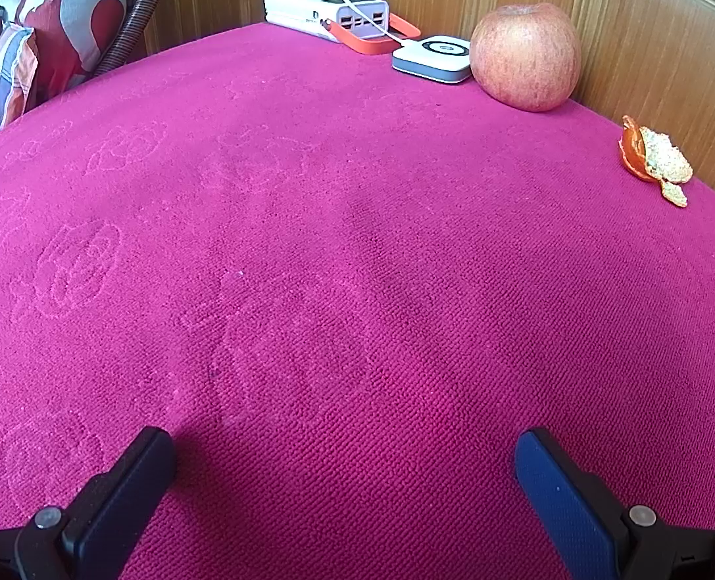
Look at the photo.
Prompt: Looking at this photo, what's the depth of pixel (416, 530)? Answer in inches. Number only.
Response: 3.7

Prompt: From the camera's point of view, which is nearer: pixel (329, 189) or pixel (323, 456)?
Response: pixel (323, 456)

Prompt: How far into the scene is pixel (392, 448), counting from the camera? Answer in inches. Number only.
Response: 4.3

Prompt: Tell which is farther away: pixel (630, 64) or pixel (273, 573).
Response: pixel (630, 64)

